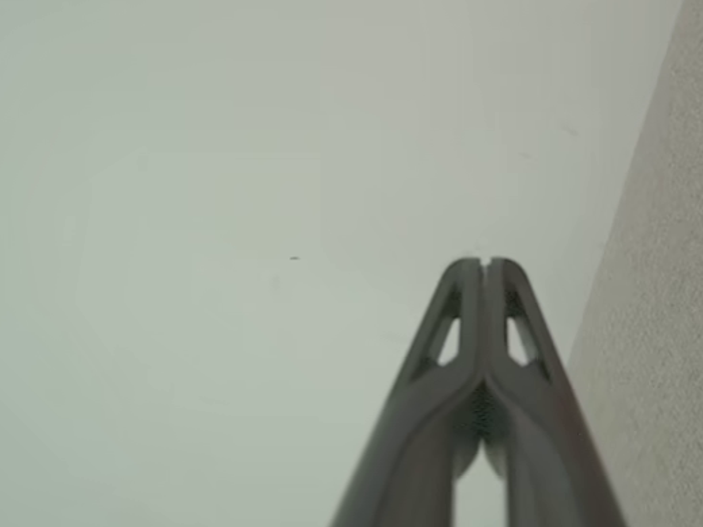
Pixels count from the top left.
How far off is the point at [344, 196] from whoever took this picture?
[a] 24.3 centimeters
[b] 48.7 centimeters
[b]
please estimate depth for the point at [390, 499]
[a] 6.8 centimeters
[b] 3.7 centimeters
[a]
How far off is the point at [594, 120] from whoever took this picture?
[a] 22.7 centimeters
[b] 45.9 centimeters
[b]
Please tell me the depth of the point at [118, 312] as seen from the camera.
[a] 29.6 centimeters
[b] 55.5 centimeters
[b]
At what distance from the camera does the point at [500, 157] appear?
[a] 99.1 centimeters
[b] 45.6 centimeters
[b]
